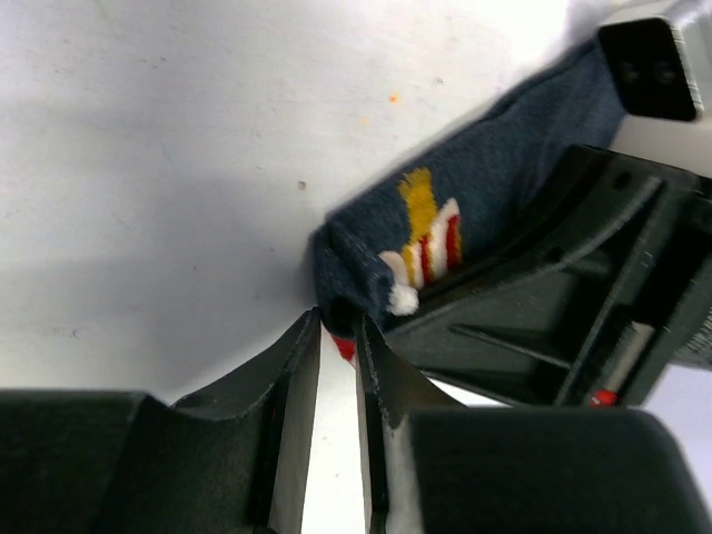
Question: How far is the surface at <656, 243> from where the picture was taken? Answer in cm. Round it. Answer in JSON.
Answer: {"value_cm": 14}

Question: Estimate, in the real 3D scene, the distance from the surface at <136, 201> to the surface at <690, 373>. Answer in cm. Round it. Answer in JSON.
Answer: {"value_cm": 72}

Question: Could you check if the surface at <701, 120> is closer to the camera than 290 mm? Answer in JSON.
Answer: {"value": true}

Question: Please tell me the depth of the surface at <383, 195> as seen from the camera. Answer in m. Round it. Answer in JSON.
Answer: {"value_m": 0.16}

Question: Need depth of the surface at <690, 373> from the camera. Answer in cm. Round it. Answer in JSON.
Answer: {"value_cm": 59}

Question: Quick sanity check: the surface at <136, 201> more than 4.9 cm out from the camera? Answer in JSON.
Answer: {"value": true}

